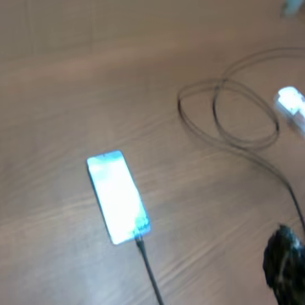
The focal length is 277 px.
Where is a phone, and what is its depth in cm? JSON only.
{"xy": [117, 196], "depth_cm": 50.6}
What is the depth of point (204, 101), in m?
0.662
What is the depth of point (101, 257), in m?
0.458
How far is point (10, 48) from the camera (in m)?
0.624
